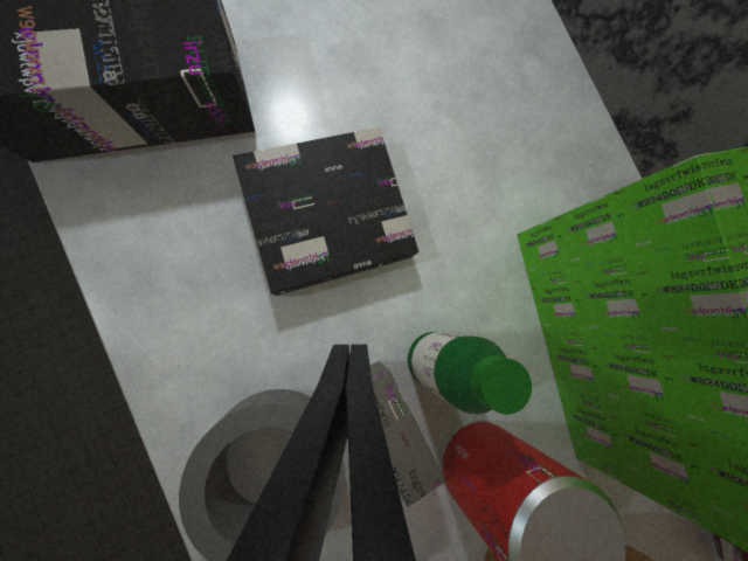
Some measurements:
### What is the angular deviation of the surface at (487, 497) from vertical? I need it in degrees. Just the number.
0

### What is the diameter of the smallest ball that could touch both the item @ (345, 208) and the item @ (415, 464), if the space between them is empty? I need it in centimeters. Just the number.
8.1

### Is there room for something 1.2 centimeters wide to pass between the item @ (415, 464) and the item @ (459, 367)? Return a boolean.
true

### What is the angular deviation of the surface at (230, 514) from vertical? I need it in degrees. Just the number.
0

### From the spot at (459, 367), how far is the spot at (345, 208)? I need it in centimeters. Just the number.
15.4

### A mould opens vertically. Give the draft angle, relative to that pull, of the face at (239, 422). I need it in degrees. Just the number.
90

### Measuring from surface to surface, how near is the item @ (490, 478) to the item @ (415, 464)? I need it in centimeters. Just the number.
1.4

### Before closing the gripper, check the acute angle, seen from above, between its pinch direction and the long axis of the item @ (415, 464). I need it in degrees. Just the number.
64

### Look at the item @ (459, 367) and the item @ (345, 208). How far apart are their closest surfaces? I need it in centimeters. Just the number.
7.0

